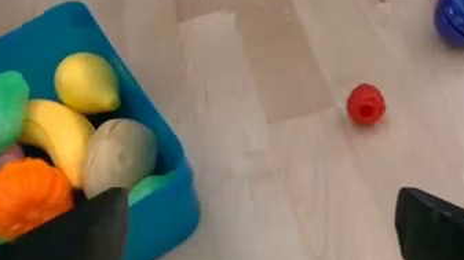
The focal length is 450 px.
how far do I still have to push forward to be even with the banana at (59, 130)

Approximately 6.7 inches.

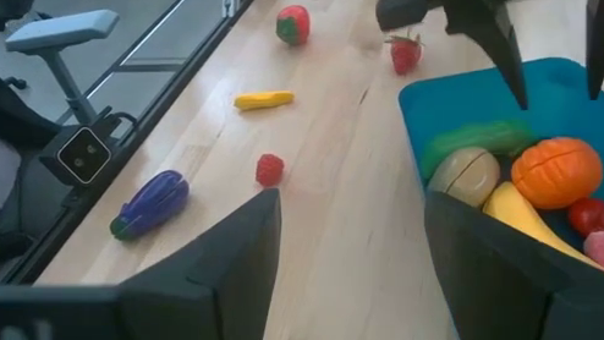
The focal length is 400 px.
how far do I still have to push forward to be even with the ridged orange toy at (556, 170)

Approximately 5.3 inches.

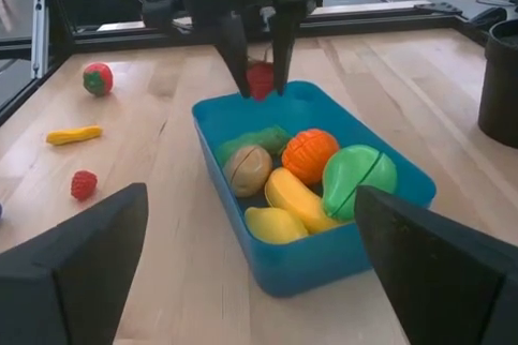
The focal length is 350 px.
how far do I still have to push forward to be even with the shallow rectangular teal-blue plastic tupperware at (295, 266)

Approximately 3.3 inches.

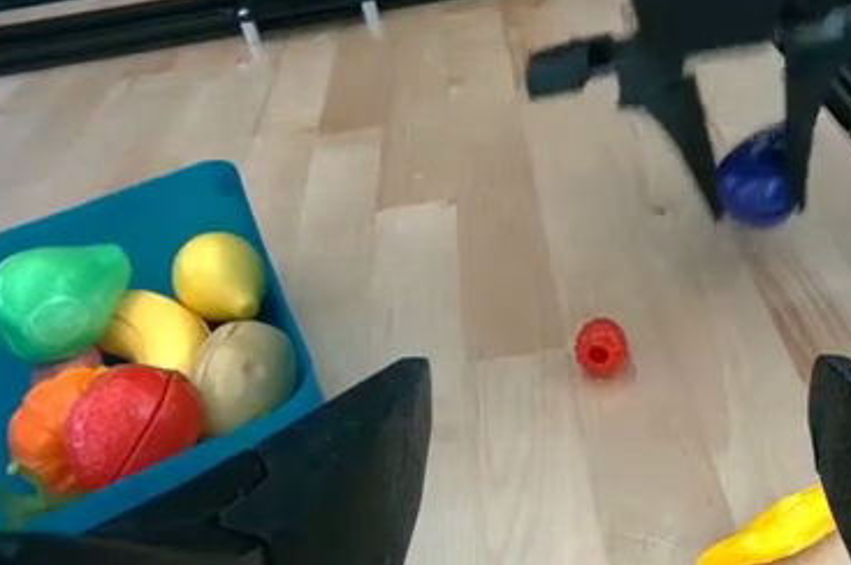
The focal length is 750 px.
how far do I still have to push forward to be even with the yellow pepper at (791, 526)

Approximately 4.2 inches.

